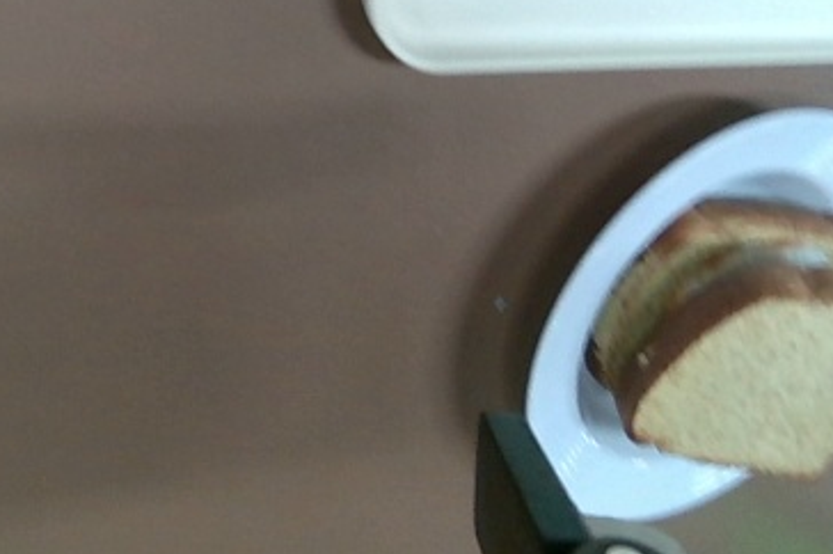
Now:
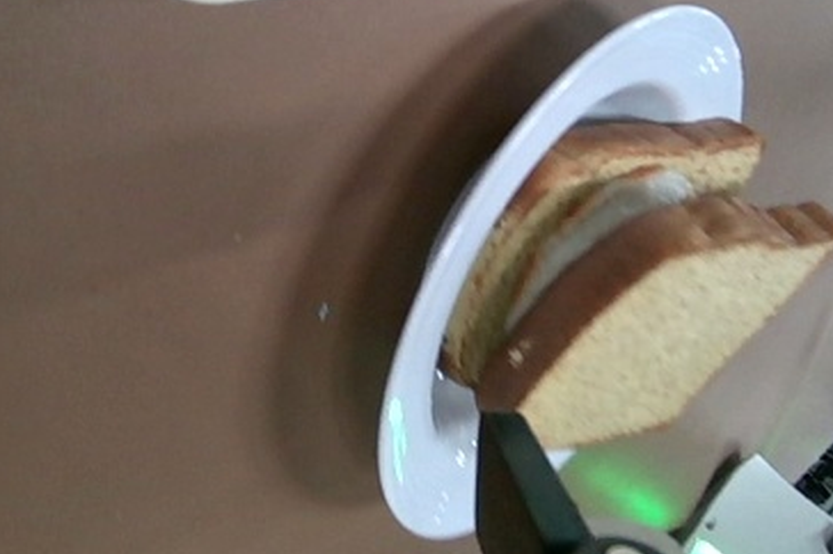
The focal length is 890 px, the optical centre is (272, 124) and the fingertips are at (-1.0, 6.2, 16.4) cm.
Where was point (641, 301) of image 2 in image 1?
[747, 331]
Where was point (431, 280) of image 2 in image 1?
[572, 288]
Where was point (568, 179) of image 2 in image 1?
[706, 235]
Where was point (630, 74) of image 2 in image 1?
[775, 161]
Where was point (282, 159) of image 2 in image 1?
[475, 185]
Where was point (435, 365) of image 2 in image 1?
[582, 362]
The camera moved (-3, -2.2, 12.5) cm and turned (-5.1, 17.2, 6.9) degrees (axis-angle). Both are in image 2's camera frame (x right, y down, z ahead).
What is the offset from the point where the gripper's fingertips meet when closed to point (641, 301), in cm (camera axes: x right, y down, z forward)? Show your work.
Match in image 1: (747, 331)
Lens distortion: small
Without the rotation = (747, 331) rotated by (5.1, -17.2, -6.9) degrees = (454, 195)
Shift in x = 454 - 641 = -187 px
Pixels from centre = 454 - 272 = 182 px
Depth = (focal length × move right - pixels from centre × move ahead) / shift = (890 × (-3) - 182 × 12.5) / (-187) = (-2670 - 2275) / (-187) = -4945 / (-187) = 26.4 cm
Right of the camera = (x - centre x) × depth / focal length = (641 - 272) × 26.4 / 890 = 10.9 cm
Down from the camera = (y - centre y) × depth / focal length = (301 - 124) × 26.4 / 890 = 5.3 cm
From the fingertips = (right, down, depth) - fingertips = (10.9, 5.3, 26.4) - (-1.0, 6.2, 16.4) = (11.9, -0.9, 10.0) cm
Between the fingers? no
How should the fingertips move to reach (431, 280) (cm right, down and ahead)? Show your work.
Match in image 1: (572, 288)
Lens distortion: small
Without the rotation = (572, 288) rotated by (5.1, -17.2, -6.9) degrees = (305, 181)
Shift in x = 305 - 431 = -126 px
Pixels from centre = 305 - 272 = 33 px
Depth = (focal length × move right - pixels from centre × move ahead) / shift = (890 × (-3) - 33 × 12.5) / (-126) = (-2670 - 412.5) / (-126) = -3082.5 / (-126) = 24.5 cm
Right of the camera = (x - centre x) × depth / focal length = (431 - 272) × 24.5 / 890 = 4.4 cm
Down from the camera = (y - centre y) × depth / focal length = (280 - 124) × 24.5 / 890 = 4.3 cm
From the fingertips = (right, down, depth) - fingertips = (4.4, 4.3, 24.5) - (-1.0, 6.2, 16.4) = (5.4, -1.9, 8.1) cm
Between the fingers? no
